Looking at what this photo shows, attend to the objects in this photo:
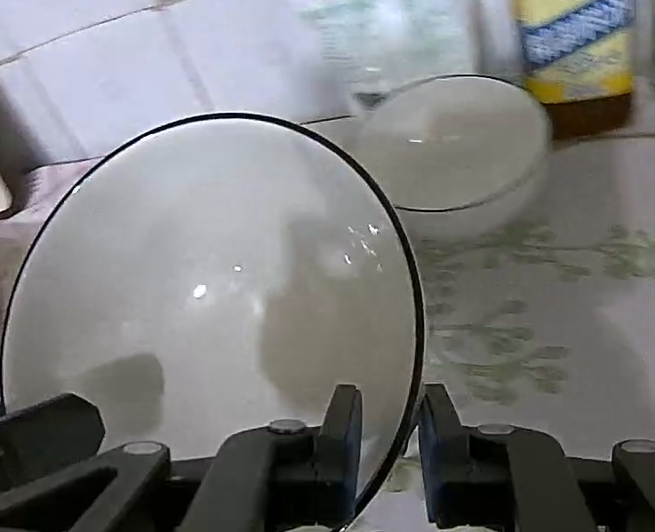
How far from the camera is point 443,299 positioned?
389mm

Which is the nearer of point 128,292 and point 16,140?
point 128,292

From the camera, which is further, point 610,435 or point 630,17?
point 630,17

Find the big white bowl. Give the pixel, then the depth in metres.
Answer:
(216, 279), 0.187 metres

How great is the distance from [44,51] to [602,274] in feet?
1.566

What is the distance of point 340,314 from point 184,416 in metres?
0.057

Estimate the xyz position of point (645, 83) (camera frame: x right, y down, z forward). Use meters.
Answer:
(0.232, -0.135, 0.435)

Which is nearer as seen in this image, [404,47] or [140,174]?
[140,174]

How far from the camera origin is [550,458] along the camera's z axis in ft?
0.288

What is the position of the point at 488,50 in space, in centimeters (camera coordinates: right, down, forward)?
(11.4, -15.6, 45.0)

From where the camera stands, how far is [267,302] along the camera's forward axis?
18.3cm

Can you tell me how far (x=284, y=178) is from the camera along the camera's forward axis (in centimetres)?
16.6

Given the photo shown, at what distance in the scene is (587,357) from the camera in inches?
13.17

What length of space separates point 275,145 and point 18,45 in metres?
0.472

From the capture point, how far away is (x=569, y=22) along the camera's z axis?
370mm

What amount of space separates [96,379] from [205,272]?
0.149ft

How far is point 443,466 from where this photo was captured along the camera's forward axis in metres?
0.097

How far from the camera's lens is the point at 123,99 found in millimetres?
556
